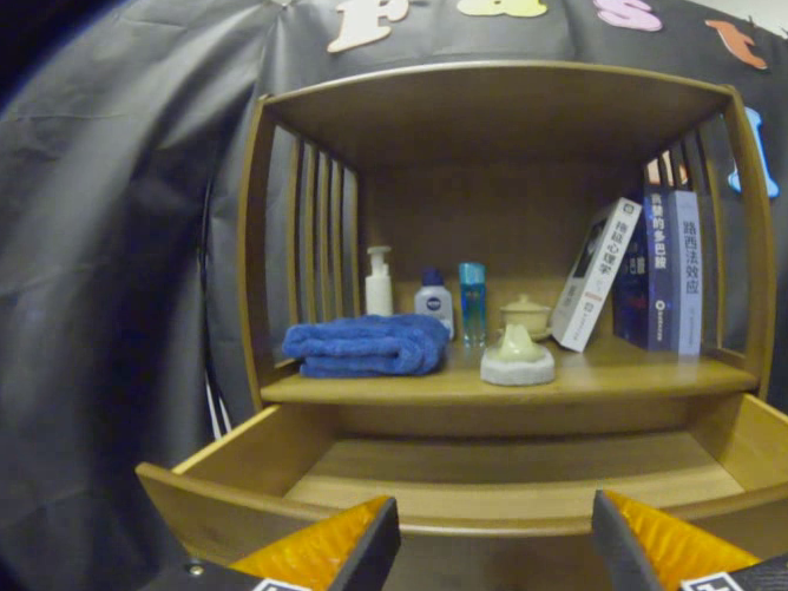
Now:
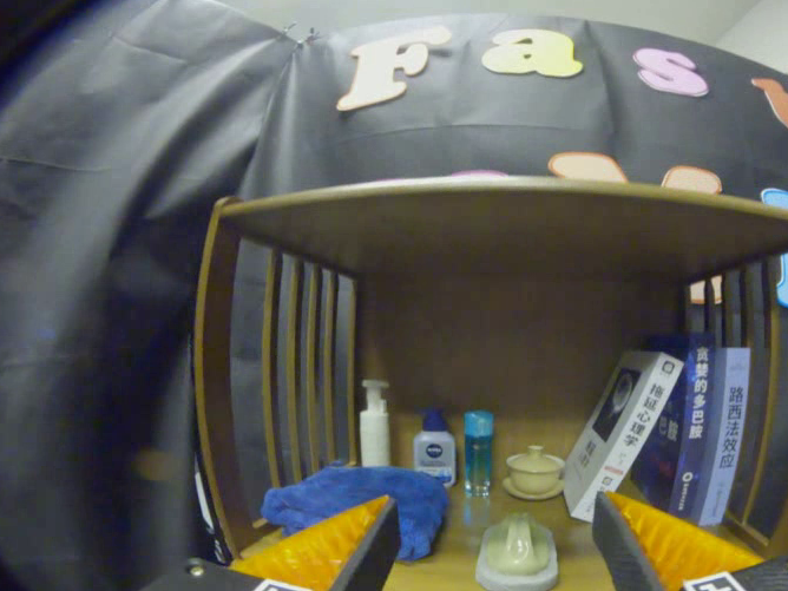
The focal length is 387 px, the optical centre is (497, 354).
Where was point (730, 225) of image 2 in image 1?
[667, 96]
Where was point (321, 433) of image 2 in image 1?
[332, 301]
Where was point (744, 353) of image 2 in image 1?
[692, 196]
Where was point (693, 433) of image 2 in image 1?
[658, 264]
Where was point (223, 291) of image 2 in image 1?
[265, 157]
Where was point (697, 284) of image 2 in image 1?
[652, 163]
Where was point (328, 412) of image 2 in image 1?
[338, 282]
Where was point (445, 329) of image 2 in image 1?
[437, 209]
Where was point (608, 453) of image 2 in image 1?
[585, 284]
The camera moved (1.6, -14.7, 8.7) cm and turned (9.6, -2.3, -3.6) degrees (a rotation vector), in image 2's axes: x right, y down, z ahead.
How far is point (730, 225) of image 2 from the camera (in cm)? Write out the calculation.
Match in image 1: (667, 96)
Lens distortion: too large to triangulate
Estimated depth ≈ 28.1 cm
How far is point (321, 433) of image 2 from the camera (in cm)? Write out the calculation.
Match in image 1: (332, 301)
Lens distortion: too large to triangulate
Estimated depth ≈ 48.8 cm
